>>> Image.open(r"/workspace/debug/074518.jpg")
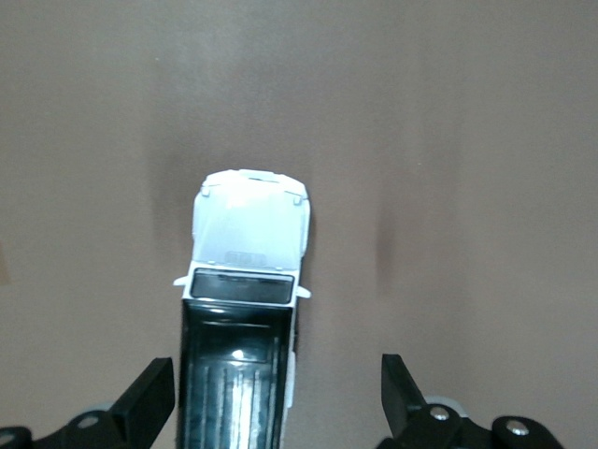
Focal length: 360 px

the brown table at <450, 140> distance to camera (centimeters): 17.9
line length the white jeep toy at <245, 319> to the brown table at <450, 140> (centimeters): 13.0
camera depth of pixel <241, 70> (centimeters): 17.2
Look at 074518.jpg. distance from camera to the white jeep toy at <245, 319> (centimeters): 13.2
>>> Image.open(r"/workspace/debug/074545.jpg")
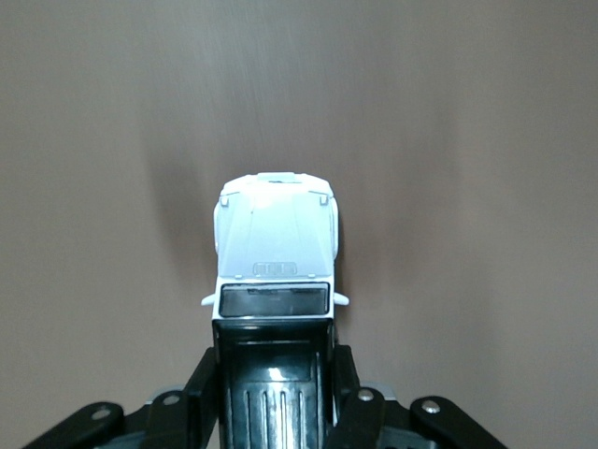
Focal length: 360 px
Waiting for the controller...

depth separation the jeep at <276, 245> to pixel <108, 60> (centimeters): 2.5
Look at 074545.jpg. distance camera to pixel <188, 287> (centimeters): 17.6
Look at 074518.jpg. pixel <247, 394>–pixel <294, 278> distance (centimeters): 4.6
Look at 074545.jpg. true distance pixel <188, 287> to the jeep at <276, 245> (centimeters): 6.4
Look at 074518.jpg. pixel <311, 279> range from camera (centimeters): 18.7
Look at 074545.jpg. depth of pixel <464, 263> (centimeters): 17.5
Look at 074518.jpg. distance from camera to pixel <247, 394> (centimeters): 13.3
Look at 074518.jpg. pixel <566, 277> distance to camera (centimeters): 19.1
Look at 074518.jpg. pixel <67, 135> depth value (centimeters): 17.4
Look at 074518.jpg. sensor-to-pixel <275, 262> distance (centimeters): 14.8
